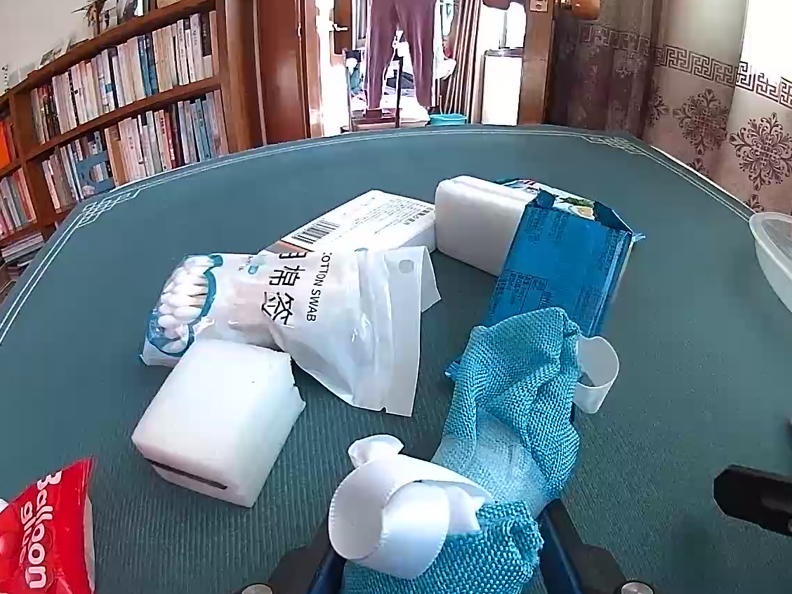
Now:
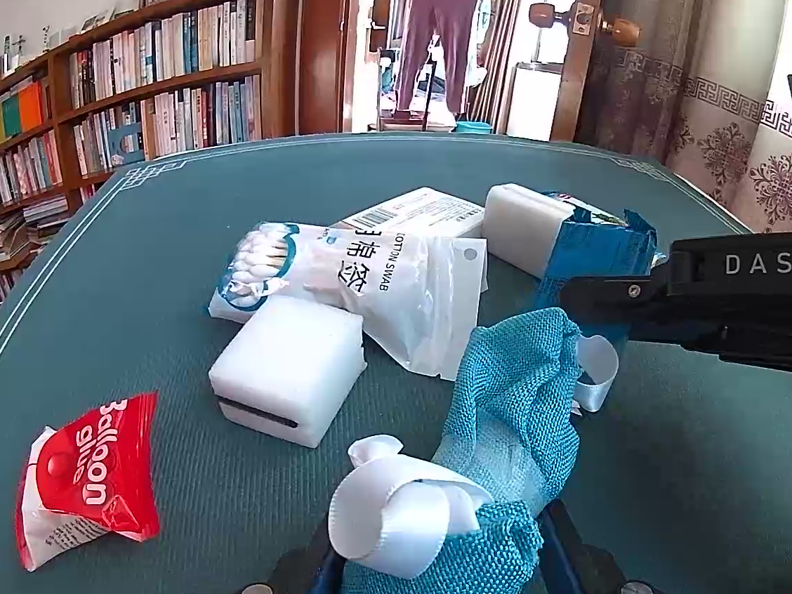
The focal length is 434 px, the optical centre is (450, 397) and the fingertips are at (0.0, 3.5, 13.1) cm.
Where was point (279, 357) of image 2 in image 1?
[203, 411]
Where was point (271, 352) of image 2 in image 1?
[195, 406]
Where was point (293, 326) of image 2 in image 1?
[215, 374]
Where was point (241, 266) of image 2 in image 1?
[165, 309]
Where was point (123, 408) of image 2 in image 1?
[58, 482]
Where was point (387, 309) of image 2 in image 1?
[318, 342]
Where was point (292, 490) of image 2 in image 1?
[231, 556]
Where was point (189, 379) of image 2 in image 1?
[126, 438]
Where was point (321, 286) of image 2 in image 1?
[246, 323]
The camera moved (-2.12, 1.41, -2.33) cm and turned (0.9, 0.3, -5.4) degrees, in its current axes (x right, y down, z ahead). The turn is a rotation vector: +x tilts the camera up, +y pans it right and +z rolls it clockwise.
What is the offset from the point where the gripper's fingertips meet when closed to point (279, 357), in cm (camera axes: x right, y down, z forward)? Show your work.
Match in image 1: (203, 411)
Lens distortion: too large to triangulate
Estimated depth ≈ 14.8 cm
Right of the camera ≈ -6.2 cm
Down from the camera ≈ -1.5 cm
From the fingertips = (right, down, depth) − fingertips = (-6.2, -1.5, 14.8) − (0.0, 3.5, 13.1) = (-6.2, -5.0, 1.7) cm
If I closed now, would that point be between the fingertips? no
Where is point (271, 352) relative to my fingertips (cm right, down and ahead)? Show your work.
Match in image 1: (195, 406)
Lens distortion: too large to triangulate
Estimated depth ≈ 14.9 cm
Right of the camera ≈ -6.6 cm
Down from the camera ≈ -1.7 cm
From the fingertips = (right, down, depth) − fingertips = (-6.6, -1.7, 14.9) − (0.0, 3.5, 13.1) = (-6.6, -5.2, 1.8) cm
If I closed now, would that point be between the fingertips? no
